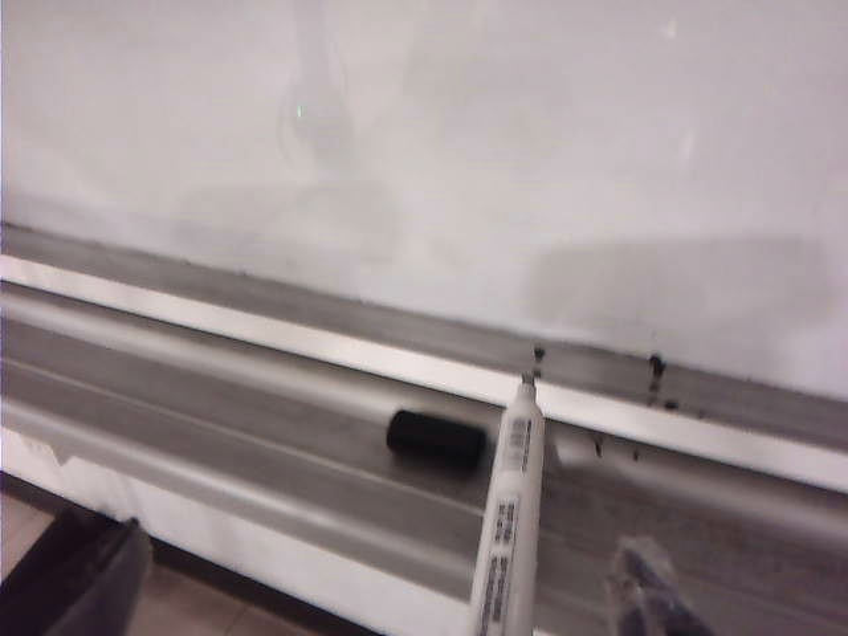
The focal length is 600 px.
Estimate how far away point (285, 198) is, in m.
0.210
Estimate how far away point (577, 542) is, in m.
0.178
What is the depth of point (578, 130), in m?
0.154
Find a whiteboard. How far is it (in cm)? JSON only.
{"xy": [464, 119], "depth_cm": 16.6}
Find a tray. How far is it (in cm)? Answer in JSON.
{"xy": [200, 384], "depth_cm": 24.8}
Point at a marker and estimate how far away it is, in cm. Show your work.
Pixel: (510, 518)
Opposite edges: (487, 490), (541, 493)
Size in the image = √((541 − 487)² + (493 − 490)²) = 54 px
Physical size ≈ 1.5 cm
Distance = focal length × physical size ÷ size in the image = 600 × 1.5 ÷ 54 = 16.7 cm
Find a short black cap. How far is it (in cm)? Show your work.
Pixel: (436, 435)
Opposite edges: (389, 429), (482, 449)
Size in the image = √((482 − 389)² + (449 − 429)²) = 95 px
Physical size ≈ 3.3 cm
Distance = focal length × physical size ÷ size in the image = 600 × 3.3 ÷ 95 = 20.8 cm
